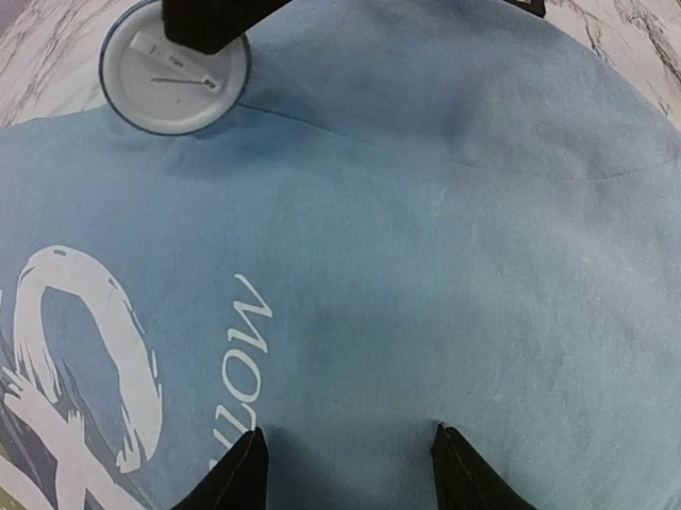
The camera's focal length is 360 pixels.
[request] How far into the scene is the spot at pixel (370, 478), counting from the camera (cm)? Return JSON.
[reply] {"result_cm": 9.2}
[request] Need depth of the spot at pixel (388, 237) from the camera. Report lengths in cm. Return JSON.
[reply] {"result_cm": 11.0}
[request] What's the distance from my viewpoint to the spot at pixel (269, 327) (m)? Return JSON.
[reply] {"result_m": 0.107}
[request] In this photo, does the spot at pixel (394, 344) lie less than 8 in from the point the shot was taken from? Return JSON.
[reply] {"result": true}
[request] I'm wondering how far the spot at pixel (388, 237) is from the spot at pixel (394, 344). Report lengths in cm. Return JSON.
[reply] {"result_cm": 3.3}
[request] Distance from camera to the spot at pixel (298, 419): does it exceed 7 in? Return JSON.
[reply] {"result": false}
